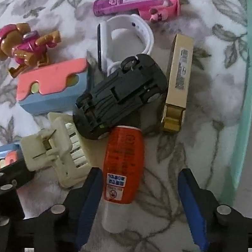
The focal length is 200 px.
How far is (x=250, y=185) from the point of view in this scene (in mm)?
122

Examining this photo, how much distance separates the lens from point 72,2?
0.200 m

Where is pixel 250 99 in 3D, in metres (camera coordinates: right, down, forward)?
(0.085, -0.018, 0.113)

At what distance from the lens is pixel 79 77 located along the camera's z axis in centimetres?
14.9

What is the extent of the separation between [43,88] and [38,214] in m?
0.108

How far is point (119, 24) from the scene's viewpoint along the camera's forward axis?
0.534 feet

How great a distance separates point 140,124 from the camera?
15.0 centimetres

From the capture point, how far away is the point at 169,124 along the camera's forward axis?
0.423 ft

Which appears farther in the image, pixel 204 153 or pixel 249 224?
pixel 204 153

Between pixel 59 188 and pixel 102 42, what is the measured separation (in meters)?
0.120

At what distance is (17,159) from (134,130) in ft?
0.310

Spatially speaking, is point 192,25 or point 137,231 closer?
point 137,231

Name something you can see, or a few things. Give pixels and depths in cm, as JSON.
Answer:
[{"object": "purple tube", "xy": [129, 0], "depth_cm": 15.3}, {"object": "black toy car", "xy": [123, 94], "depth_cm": 13.1}, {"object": "teal-rimmed tray", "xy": [251, 75], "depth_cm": 11.9}, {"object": "white cap", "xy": [116, 217], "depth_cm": 12.3}, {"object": "white watch", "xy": [126, 40], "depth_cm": 17.1}, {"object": "gold box", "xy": [176, 85], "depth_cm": 13.2}]

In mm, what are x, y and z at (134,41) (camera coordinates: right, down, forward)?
(7, -78, 169)

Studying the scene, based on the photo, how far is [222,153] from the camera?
0.135 meters

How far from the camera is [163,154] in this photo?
0.467 ft

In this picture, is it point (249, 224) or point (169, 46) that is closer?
point (249, 224)

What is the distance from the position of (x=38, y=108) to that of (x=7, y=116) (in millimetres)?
51
